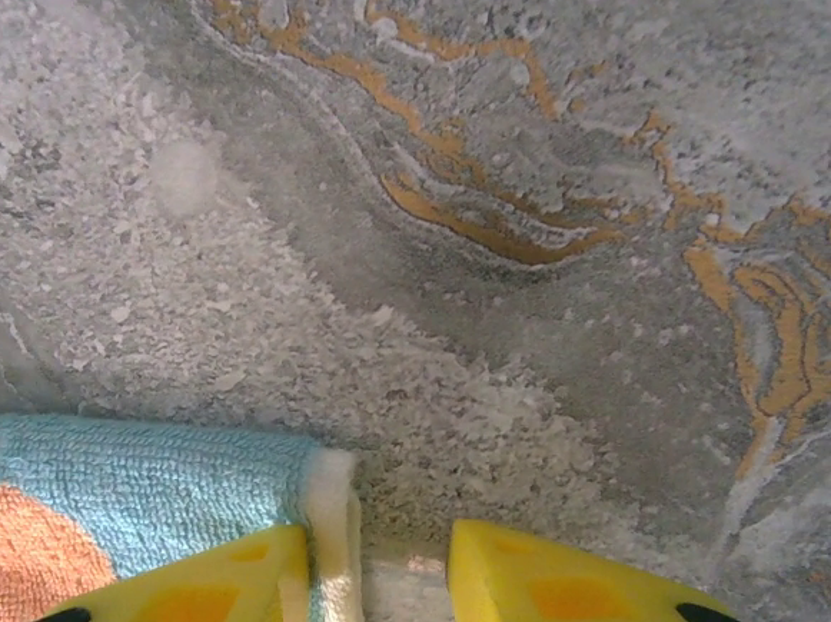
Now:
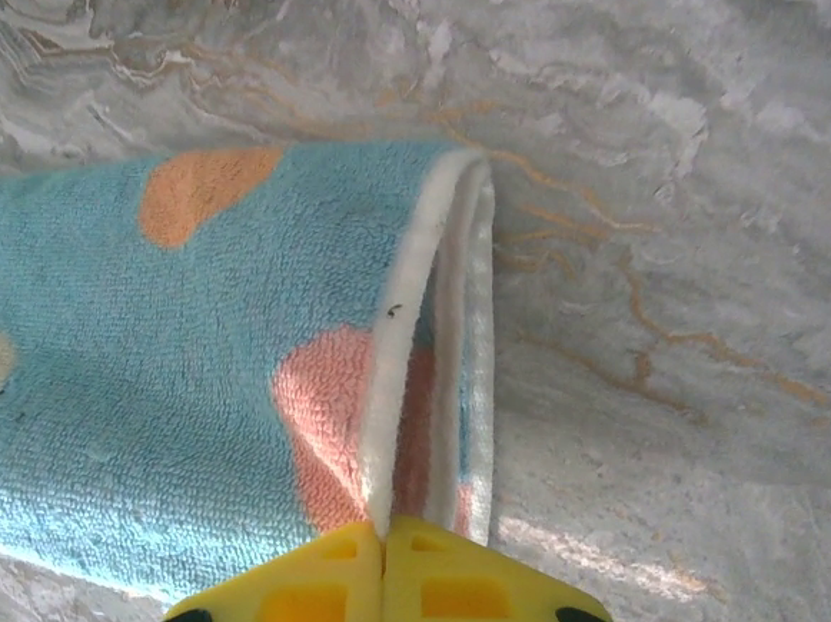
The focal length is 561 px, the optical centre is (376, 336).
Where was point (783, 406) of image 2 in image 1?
out of view
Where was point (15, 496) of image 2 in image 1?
out of view
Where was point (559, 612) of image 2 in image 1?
on the gripper
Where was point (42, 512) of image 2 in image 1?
out of view
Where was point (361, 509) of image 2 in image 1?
moved
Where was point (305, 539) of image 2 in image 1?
moved
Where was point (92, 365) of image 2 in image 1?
out of view
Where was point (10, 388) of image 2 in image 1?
out of view
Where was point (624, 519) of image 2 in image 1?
out of view
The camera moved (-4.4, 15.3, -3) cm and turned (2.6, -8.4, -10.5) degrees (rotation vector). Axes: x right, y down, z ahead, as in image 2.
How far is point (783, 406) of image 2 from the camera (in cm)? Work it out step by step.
Same point in image 1: out of view, so can't triangulate
Estimated depth ≈ 12.2 cm
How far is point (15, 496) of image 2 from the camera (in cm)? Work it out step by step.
Same point in image 1: out of view, so can't triangulate
Estimated depth ≈ 11.8 cm
